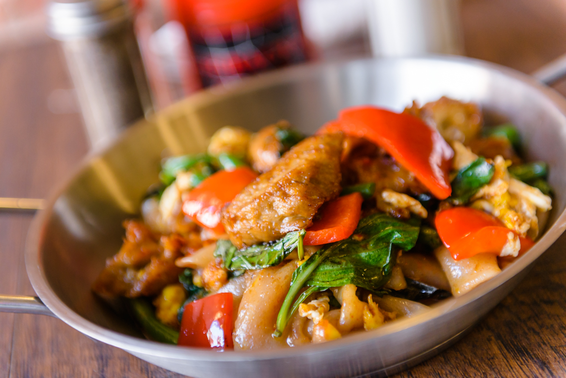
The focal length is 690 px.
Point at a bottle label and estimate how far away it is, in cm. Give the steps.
Position in the image: (248, 47)
Endpoints: (196, 59), (302, 33)
Span in the image = √((302 − 196)² + (59 − 33)²) = 109 px
Actual span ≈ 7.1 cm
Distance from the camera = focal length × actual span ÷ span in the image = 690 × 7.1 ÷ 109 = 44.9 cm
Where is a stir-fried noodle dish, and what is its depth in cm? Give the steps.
Position in the image: (327, 226)
Endpoints: (93, 287), (544, 172)
Span in the image = √((544 − 93)² + (287 − 172)²) = 465 px
Actual span ≈ 18.7 cm
Distance from the camera = focal length × actual span ÷ span in the image = 690 × 18.7 ÷ 465 = 27.7 cm
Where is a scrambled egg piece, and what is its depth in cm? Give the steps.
Position in the image: (511, 201)
Endpoints: (492, 177), (537, 234)
Span in the image = √((537 − 492)² + (234 − 177)²) = 73 px
Actual span ≈ 2.9 cm
Distance from the camera = focal length × actual span ÷ span in the image = 690 × 2.9 ÷ 73 = 27.4 cm
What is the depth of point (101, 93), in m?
0.414
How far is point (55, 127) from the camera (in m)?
0.519
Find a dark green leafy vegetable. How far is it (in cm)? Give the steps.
Position in the image: (353, 260)
Endpoints: (273, 333), (413, 225)
Span in the image = √((413 − 273)² + (333 − 225)²) = 177 px
Actual span ≈ 6.8 cm
Distance from the camera = focal length × actual span ÷ span in the image = 690 × 6.8 ÷ 177 = 26.5 cm
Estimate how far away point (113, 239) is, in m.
0.338
